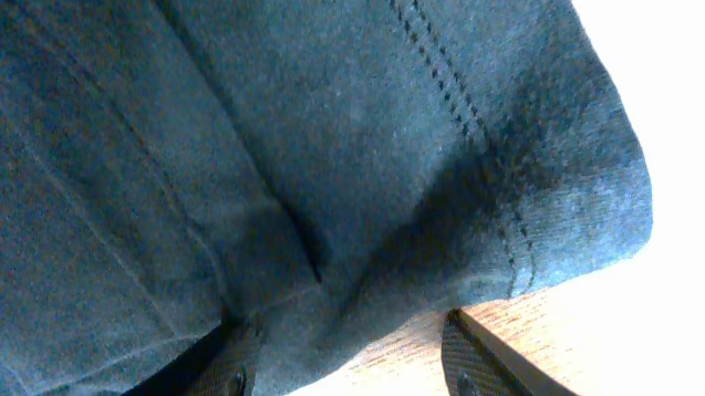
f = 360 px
**Question:** The stitched hem at 462,107 from pixel 422,128, distance in cm? Leave out the unit.
**Answer:** 0.8

**Question:** Distance of pixel 95,201 from the lens in cm? Leave out the unit.
**Answer:** 7.6

**Question:** the depth at the stitched hem at 462,107 in cm? Leave out the unit.
**Answer:** 6.5

**Question:** Camera-to-pixel 628,19 range in cm? Leave out the unit.
**Answer:** 6.1

**Question:** How far does pixel 703,254 lie from the point of view of this shot in cm? Leave out the unit.
**Answer:** 7.9

**Question:** farther from camera: pixel 105,372 than pixel 422,128?
**Answer:** yep

